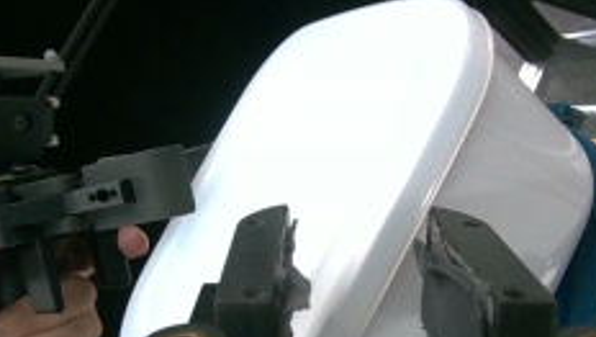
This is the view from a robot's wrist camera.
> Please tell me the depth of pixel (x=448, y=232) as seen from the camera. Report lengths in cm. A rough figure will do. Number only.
10
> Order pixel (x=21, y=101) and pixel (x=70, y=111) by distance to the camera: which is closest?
pixel (x=21, y=101)
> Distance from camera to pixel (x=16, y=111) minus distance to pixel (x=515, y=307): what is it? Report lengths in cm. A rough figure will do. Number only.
19
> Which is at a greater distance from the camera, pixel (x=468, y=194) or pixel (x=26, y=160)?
pixel (x=26, y=160)
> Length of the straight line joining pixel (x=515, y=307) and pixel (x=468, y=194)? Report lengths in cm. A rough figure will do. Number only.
7
